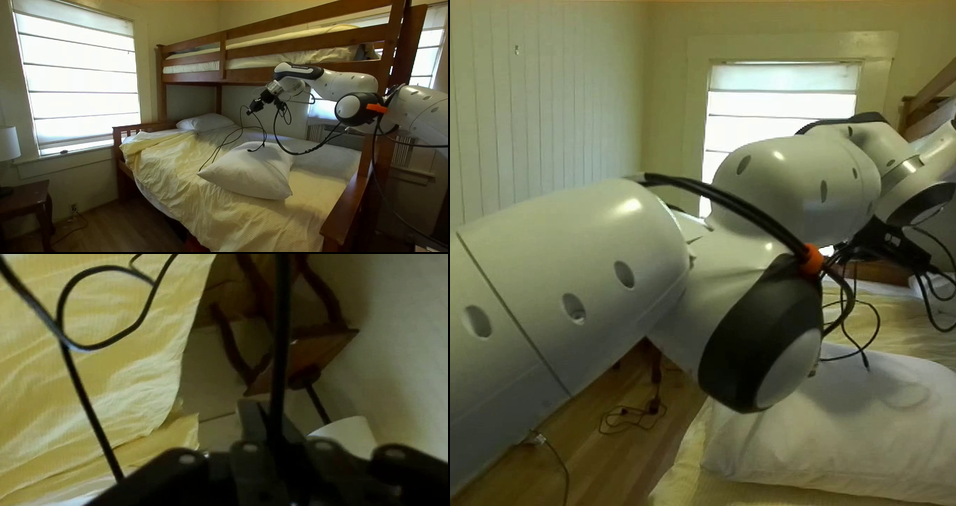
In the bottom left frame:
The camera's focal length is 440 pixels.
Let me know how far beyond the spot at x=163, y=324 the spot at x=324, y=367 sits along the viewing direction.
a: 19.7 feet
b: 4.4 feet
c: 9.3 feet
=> b
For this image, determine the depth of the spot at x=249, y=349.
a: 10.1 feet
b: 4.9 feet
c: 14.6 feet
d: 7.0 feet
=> d
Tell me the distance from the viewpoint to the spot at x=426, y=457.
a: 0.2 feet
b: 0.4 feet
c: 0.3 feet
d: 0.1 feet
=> b
